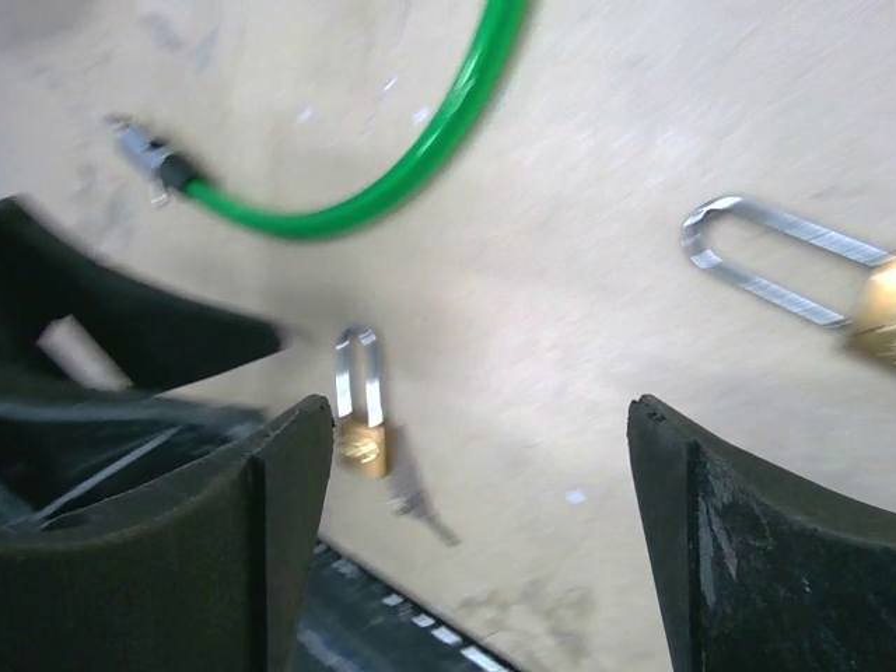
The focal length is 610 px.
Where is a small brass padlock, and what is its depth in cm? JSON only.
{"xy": [366, 455], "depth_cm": 29.3}
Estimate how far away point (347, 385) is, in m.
0.300
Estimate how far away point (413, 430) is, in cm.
28.2
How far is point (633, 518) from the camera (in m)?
0.229
